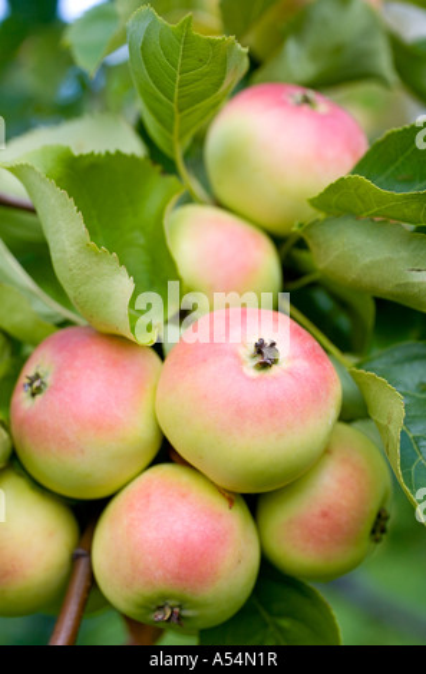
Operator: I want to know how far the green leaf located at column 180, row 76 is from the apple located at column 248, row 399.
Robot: 4.7in.
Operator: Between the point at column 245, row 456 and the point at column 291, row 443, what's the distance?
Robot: 0.6in.
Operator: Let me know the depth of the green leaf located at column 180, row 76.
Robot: 17.4in.
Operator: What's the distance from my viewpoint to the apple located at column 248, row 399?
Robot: 16.1in.
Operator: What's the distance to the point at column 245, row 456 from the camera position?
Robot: 16.1in.
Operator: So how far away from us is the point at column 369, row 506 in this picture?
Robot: 17.7in.
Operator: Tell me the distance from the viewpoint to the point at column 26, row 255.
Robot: 19.6in.
